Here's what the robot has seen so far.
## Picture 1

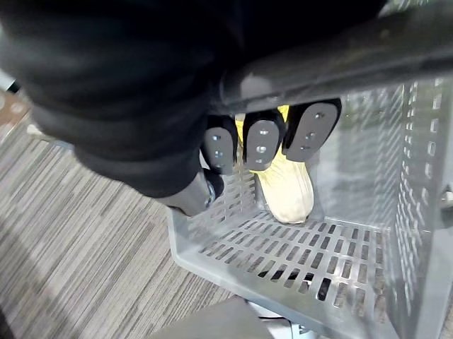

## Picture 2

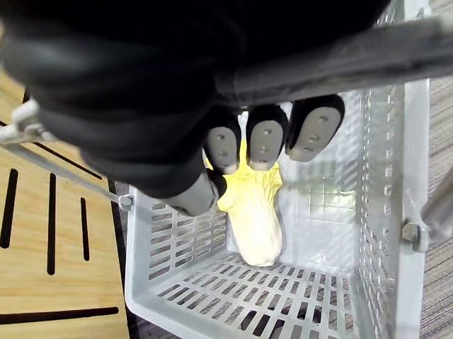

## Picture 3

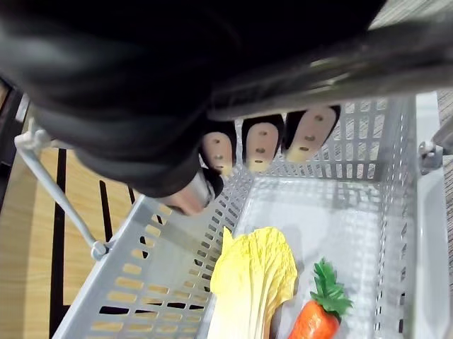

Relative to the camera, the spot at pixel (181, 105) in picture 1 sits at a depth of 5.7 cm.
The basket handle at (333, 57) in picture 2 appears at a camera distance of 5.0 cm.
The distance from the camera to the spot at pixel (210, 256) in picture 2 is 32.2 cm.
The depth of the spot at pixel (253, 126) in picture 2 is 8.7 cm.
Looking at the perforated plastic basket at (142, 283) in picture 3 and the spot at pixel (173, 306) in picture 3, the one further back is the spot at pixel (173, 306) in picture 3.
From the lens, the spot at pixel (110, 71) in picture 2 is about 4.2 cm away.
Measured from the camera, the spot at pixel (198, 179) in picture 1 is 9.2 cm away.
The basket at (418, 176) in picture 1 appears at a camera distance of 15.1 cm.
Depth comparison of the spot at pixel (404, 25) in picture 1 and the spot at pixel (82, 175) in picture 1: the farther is the spot at pixel (82, 175) in picture 1.
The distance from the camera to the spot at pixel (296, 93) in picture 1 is 5.8 cm.
